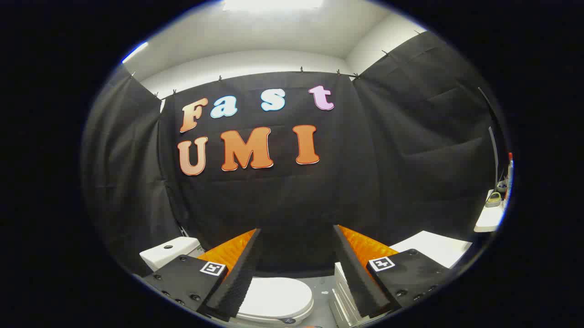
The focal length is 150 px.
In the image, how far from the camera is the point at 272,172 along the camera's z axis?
1041 mm

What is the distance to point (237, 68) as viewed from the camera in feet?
4.059

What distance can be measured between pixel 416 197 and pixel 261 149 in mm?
1274

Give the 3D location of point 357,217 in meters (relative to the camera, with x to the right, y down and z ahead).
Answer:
(0.475, 0.427, 1.039)

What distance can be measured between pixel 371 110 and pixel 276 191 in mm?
1213

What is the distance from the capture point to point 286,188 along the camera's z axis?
1.041 metres

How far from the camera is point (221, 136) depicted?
1.035 m

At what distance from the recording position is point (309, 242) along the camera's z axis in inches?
40.07

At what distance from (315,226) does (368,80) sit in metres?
1.745

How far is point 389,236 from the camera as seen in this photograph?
3.232ft

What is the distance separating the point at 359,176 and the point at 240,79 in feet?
5.087

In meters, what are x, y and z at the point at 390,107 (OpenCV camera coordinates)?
(0.838, -0.639, 1.028)

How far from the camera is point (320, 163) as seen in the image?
3.607 ft

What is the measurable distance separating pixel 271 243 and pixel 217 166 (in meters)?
0.789

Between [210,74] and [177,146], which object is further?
[210,74]

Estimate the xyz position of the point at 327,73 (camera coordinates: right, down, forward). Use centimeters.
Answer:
(34.5, -123.4, 130.4)

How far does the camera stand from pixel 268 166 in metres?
1.042

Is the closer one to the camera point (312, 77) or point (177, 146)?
point (177, 146)

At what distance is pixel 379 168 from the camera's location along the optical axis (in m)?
1.137

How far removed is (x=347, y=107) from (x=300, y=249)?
1.470 m

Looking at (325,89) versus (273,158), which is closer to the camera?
(273,158)
